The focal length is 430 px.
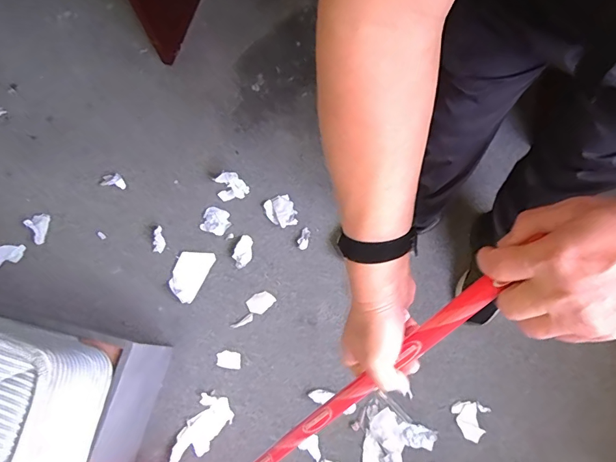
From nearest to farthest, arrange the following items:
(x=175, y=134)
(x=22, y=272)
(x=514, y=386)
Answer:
(x=514, y=386)
(x=22, y=272)
(x=175, y=134)

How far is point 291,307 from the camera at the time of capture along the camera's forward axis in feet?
3.689

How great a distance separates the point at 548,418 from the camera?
999 mm

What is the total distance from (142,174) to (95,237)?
0.211 meters

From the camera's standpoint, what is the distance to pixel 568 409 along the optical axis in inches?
39.50

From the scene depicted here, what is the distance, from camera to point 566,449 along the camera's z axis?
974mm

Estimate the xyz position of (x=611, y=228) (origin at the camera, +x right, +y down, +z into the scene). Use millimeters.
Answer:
(210, -2, 286)

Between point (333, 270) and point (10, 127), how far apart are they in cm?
104.5

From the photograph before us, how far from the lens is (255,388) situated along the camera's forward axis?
1069 millimetres

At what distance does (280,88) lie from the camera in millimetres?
1327

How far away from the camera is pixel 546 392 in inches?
40.14

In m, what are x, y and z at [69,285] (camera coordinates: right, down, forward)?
(-0.611, 0.142, 1.150)

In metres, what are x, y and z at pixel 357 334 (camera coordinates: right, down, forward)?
(0.049, 0.102, 0.421)

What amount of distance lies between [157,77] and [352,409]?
3.638ft

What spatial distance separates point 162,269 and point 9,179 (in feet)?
1.705

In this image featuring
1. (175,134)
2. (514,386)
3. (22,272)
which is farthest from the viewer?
(175,134)

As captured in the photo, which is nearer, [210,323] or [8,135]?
[210,323]

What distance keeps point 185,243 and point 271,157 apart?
13.27 inches

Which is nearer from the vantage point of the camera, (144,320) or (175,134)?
(144,320)

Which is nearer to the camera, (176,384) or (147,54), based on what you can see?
(176,384)

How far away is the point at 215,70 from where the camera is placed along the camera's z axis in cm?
136.8

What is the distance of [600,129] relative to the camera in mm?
624

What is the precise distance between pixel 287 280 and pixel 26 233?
0.716 meters
